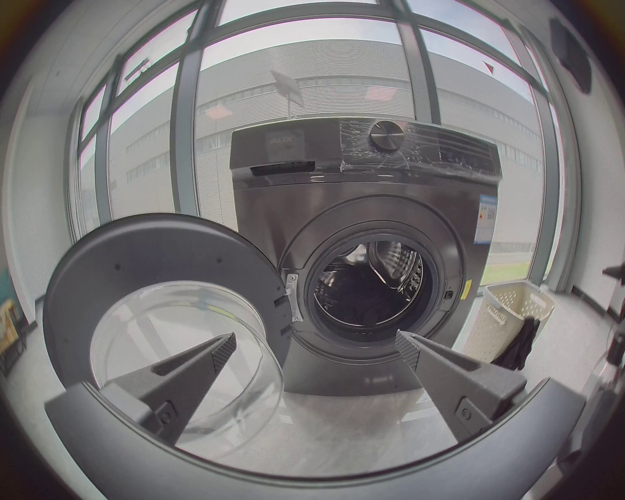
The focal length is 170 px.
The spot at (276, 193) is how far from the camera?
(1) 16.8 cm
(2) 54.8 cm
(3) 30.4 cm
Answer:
3
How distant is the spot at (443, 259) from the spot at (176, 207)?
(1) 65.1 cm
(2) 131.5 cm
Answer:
2
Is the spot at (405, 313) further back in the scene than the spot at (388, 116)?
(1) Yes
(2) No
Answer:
2
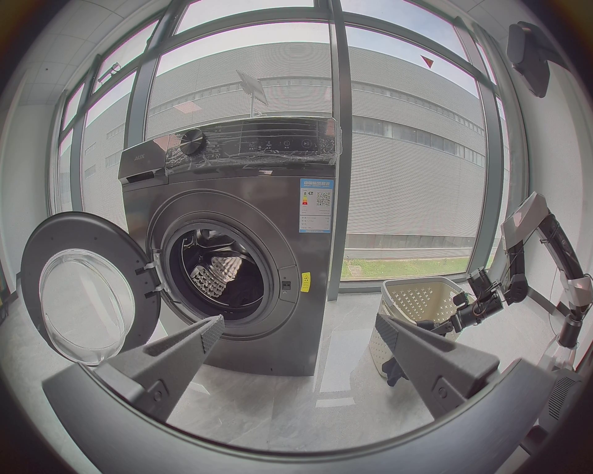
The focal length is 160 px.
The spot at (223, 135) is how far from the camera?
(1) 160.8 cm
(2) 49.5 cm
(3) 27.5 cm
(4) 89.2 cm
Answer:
3
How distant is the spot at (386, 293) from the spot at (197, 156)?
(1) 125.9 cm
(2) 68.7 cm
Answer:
2
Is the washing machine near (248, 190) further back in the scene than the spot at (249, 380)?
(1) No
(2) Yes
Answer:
1
